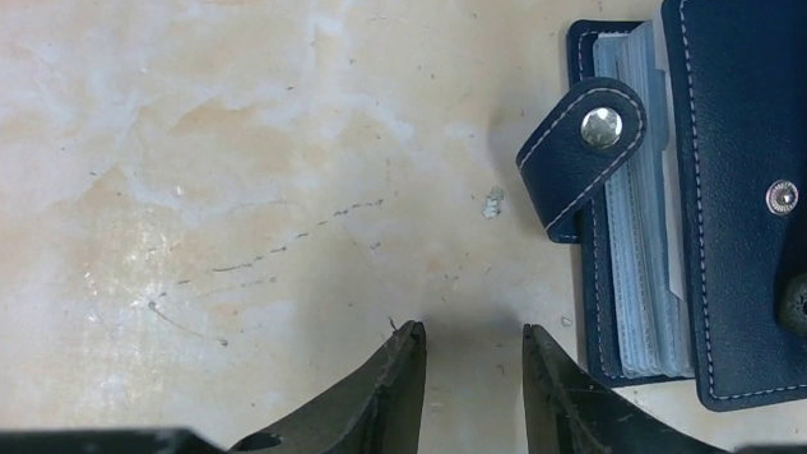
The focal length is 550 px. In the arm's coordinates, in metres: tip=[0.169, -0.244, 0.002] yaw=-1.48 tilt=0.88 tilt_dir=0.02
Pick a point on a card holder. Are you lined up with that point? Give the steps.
Card holder: at (765, 41)
Spot straight below the gripper: (468, 331)
Gap right in the picture ≈ 0.069 m
Gap up in the picture ≈ 0.071 m
Picture right, in the arm's axes = (cos(yaw), sin(yaw)) = (cos(-1.48), sin(-1.48)) = (0.091, -0.996)
Picture up, in the arm's axes = (-sin(yaw), cos(yaw)) = (0.996, 0.091)
Move = gap right × picture right + gap up × picture up = 0.069 × (0.091, -0.996) + 0.071 × (0.996, 0.091) = (0.077, -0.062) m
Goal = tip + move = (0.169, -0.244) + (0.077, -0.062) = (0.246, -0.306) m
Length of the move = √(0.077² + (-0.062)²) = 0.099 m
Lined up (within 0.02 m)? 0.099 ≥ 0.02, so no
